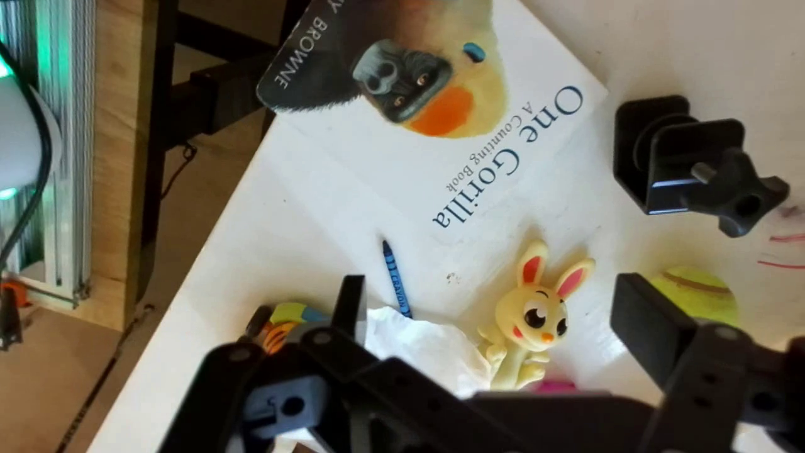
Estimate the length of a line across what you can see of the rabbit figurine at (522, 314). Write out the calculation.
True size ≈ 5.6 cm
Edges: (498, 301), (564, 336)
Size in pixels = √((564 - 498)² + (336 - 301)²) = 75 px
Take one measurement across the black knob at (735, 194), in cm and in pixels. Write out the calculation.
True size ≈ 4.4 cm
Edges: (695, 165), (763, 215)
Size in pixels = √((763 - 695)² + (215 - 165)²) = 84 px
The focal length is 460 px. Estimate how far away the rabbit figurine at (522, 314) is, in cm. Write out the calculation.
Distance from the camera = focal length × true size / size in pixels = 460 × 5.6 / 75 = 34.3 cm
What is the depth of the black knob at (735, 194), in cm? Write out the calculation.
Distance from the camera = focal length × true size / size in pixels = 460 × 4.4 / 84 = 24.1 cm
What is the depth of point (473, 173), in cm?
33.2
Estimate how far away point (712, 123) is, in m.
0.256
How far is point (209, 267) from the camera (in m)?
0.407
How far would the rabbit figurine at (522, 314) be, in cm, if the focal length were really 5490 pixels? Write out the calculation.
Distance from the camera = focal length × true size / size in pixels = 5490 × 5.6 / 75 = 409.9 cm
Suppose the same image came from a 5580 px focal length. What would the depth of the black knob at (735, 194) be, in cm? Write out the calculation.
Distance from the camera = focal length × true size / size in pixels = 5580 × 4.4 / 84 = 292.3 cm
